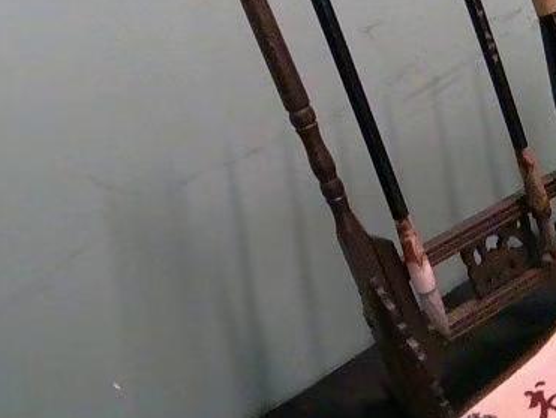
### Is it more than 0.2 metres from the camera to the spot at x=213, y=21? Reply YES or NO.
YES

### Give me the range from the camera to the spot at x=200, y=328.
0.387 metres

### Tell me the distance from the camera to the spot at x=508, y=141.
0.422 metres

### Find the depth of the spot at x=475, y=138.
0.414 metres

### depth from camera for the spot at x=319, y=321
0.409 metres

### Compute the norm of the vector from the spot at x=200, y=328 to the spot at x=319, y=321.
0.081 metres

